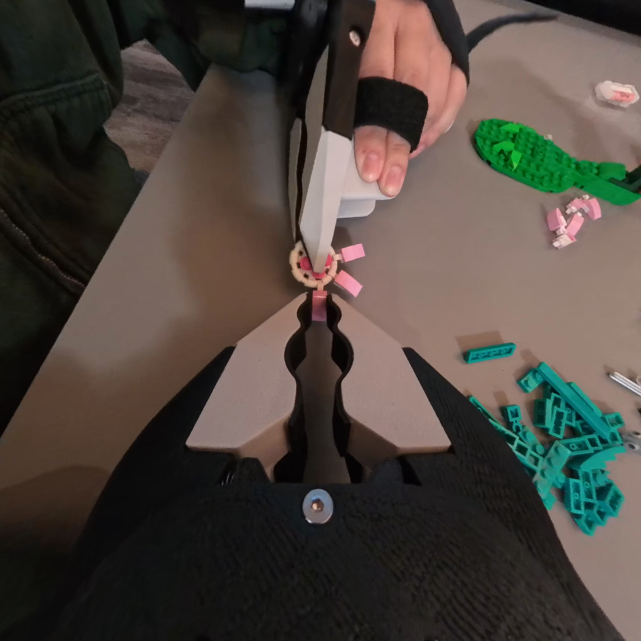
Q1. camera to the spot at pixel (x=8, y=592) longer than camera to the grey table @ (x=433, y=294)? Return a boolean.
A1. False

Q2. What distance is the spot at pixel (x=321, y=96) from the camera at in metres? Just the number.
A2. 0.126

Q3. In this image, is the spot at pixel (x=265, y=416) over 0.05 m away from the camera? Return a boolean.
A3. True

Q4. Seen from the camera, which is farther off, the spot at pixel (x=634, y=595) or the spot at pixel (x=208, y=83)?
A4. spot at pixel (x=208, y=83)

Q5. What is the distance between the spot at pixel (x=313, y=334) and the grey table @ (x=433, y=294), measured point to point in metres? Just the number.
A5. 0.086

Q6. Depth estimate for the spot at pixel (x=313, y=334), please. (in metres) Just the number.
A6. 0.158

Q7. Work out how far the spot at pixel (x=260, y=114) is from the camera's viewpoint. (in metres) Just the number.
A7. 0.213

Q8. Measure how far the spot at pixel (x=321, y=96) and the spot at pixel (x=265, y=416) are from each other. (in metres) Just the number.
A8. 0.142

